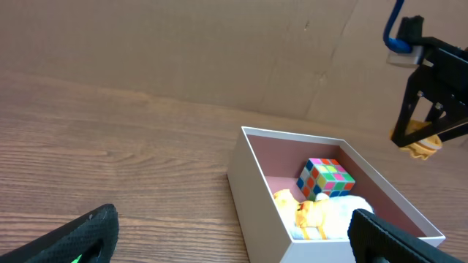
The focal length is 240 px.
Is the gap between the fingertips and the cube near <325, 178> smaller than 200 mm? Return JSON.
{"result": false}
